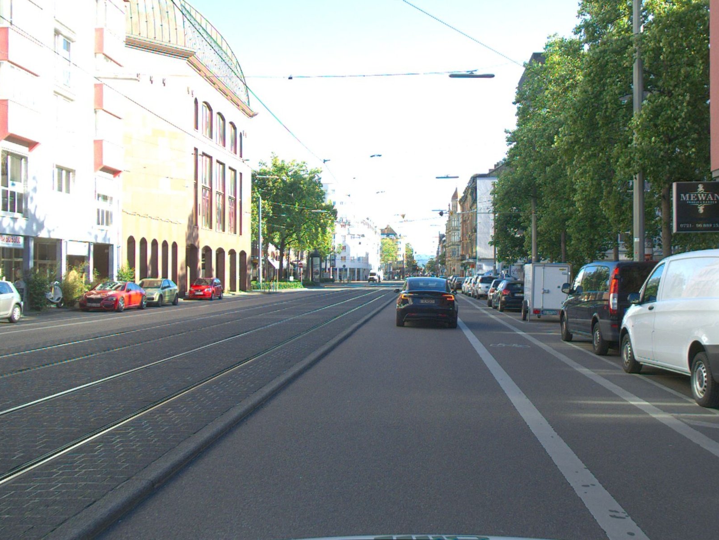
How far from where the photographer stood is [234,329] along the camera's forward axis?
20340 millimetres

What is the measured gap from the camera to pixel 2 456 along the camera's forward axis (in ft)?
19.8

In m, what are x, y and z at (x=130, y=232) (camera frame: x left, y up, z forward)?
(12.98, 2.00, 41.97)

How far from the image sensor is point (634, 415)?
27.1 feet

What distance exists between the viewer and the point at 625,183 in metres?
30.5

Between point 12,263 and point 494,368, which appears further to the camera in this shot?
point 12,263

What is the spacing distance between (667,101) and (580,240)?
31.8 ft

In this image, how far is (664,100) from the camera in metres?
25.3

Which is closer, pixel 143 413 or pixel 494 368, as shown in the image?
pixel 143 413

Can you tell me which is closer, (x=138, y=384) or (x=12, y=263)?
(x=138, y=384)

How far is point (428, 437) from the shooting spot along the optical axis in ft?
22.9

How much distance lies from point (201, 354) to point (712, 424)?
30.2ft

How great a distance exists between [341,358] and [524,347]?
508 centimetres

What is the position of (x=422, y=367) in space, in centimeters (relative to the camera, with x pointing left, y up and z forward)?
(-109, -160, 1252)

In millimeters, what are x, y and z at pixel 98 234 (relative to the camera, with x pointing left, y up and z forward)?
(13382, 1757, 37891)

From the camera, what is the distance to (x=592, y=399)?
30.7ft

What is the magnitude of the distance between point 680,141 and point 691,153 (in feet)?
1.86

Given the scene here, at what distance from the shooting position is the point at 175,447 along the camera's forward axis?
614 centimetres

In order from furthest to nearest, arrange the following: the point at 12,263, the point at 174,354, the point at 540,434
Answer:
1. the point at 12,263
2. the point at 174,354
3. the point at 540,434

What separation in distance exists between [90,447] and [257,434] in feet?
5.00

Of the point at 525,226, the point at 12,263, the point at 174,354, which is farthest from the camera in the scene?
the point at 525,226

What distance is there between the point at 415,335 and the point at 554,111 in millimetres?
25484

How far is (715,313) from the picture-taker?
8499 mm
